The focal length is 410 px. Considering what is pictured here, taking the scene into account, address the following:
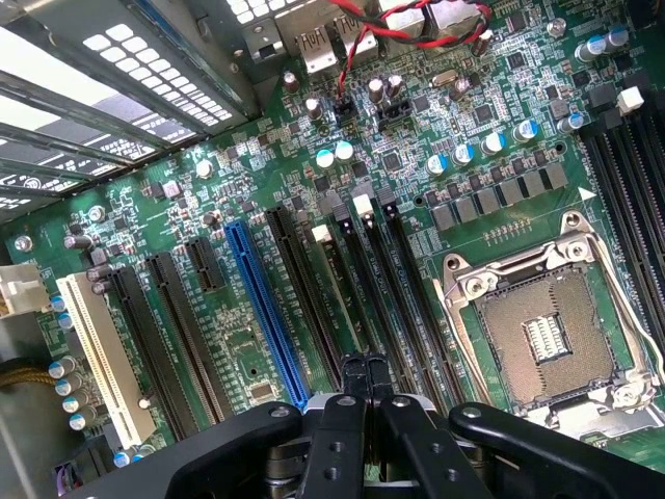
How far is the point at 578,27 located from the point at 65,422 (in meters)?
0.30

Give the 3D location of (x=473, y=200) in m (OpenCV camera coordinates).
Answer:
(0.063, -0.024, 0.181)

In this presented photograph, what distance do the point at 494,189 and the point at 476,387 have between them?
9.1cm

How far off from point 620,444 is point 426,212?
0.14m

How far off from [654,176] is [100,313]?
10.22 inches

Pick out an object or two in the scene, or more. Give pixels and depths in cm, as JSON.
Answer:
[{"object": "white latch", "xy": [321, 234], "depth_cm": 17.0}, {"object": "empty CPU socket", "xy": [534, 339], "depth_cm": 18.6}, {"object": "capacitors", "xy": [344, 151], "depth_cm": 17.9}]

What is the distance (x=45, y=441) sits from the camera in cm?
19.2

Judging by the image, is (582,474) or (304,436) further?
(304,436)

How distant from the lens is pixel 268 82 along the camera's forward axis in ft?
0.61

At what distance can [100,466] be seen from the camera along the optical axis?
19.5 centimetres

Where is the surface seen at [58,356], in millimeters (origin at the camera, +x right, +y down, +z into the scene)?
(-138, 51, 204)

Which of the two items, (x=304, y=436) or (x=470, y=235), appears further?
(x=470, y=235)

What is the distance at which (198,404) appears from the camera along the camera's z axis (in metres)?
0.20

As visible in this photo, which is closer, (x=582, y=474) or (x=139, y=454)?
(x=582, y=474)

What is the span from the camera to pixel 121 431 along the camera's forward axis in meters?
0.19

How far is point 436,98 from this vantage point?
18.4 cm

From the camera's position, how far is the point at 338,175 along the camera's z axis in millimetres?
189

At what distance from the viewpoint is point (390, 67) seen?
0.18 m
